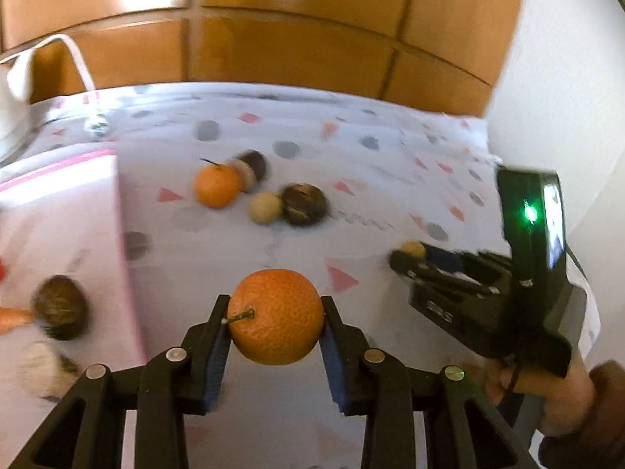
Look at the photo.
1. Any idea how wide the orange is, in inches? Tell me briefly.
1.5 in wide.
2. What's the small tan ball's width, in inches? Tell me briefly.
I'd say 1.2 in.
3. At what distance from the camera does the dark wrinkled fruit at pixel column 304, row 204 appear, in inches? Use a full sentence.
The dark wrinkled fruit at pixel column 304, row 204 sits about 9.2 in away.
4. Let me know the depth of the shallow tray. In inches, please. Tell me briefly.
Roughly 7.4 in.
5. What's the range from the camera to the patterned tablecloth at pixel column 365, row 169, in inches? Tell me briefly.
The camera is 12.9 in from the patterned tablecloth.
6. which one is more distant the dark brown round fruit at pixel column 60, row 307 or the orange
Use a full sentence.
The dark brown round fruit is the more distant one.
